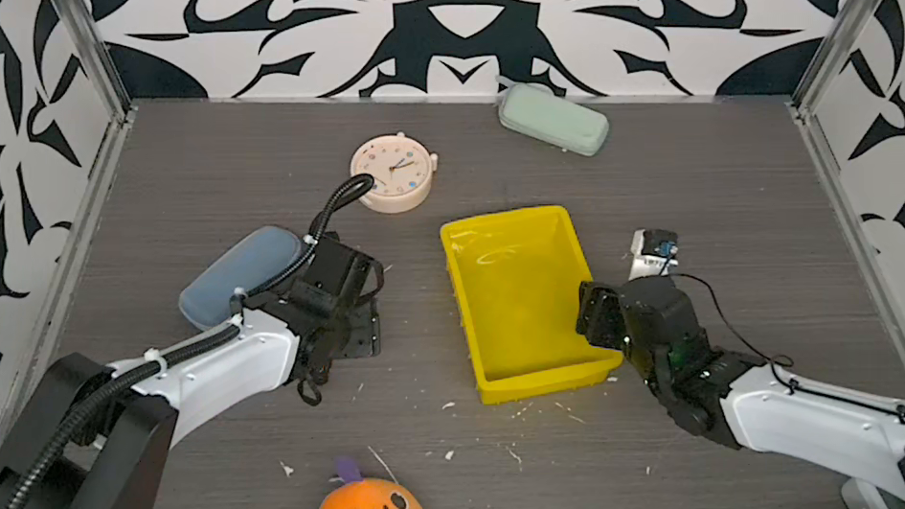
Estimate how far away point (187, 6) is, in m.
1.140
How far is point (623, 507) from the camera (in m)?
0.829
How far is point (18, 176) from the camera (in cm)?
100.2
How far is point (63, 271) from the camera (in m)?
1.089
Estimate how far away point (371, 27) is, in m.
1.171
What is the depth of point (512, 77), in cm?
125.0
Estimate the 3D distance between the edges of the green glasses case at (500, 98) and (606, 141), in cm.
18.8
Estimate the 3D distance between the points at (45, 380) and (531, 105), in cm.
88.2
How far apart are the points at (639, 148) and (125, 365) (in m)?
0.920
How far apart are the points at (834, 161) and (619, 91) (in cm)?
37.1
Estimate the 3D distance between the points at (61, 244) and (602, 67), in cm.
91.3
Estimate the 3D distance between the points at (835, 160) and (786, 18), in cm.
25.8
